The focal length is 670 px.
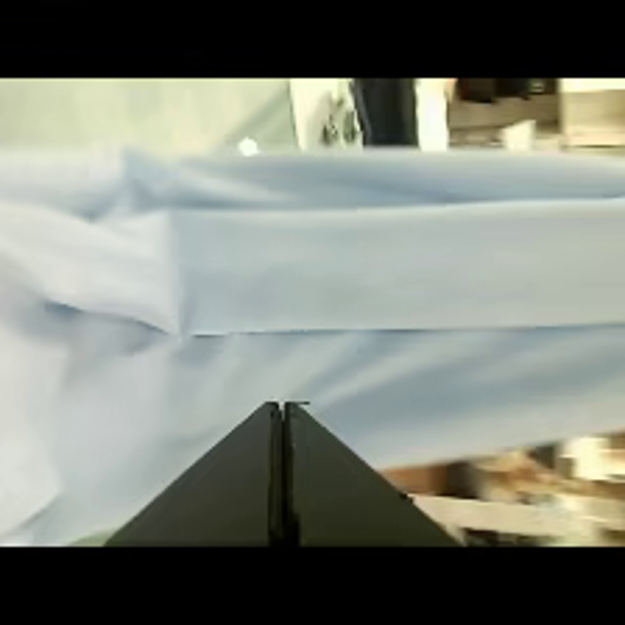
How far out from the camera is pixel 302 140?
589mm

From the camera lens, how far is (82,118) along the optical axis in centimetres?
31.0

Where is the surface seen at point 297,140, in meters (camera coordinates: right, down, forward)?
(0.005, -0.157, 0.579)

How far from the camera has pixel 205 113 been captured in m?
0.423

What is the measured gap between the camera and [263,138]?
0.511 m

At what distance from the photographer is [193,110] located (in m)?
0.410

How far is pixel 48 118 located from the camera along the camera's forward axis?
0.947ft

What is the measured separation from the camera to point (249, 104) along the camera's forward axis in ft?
1.592

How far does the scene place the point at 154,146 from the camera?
1.218 feet

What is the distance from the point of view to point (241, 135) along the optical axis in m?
0.475

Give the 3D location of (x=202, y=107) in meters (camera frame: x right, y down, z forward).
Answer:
(-0.056, -0.135, 0.419)
